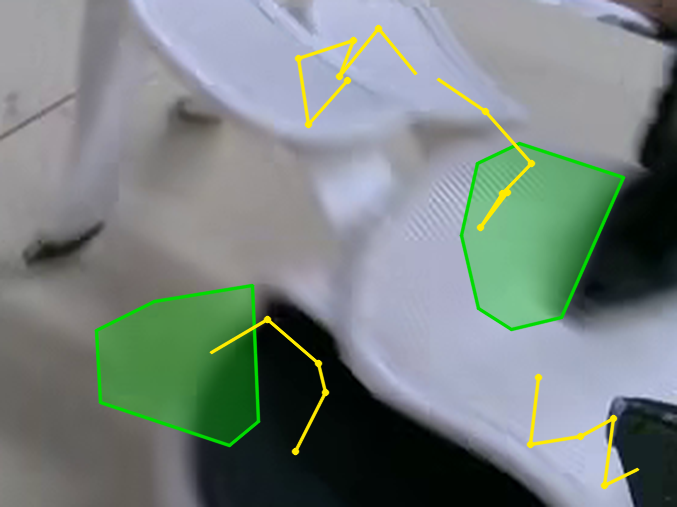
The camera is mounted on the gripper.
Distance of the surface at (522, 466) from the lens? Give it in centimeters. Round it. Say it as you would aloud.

seventeen centimetres

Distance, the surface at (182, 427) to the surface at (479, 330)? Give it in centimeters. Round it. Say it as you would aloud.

six centimetres

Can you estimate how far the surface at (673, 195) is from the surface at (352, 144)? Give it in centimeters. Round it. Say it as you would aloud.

seven centimetres

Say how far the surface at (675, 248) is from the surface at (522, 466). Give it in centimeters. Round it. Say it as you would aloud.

six centimetres

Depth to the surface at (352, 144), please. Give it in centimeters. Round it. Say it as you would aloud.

twenty-two centimetres

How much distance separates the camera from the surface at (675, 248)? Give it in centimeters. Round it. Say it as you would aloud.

twenty centimetres

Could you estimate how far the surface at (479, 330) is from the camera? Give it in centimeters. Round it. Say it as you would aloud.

nineteen centimetres

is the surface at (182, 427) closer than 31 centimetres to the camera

yes

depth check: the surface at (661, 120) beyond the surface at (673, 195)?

yes

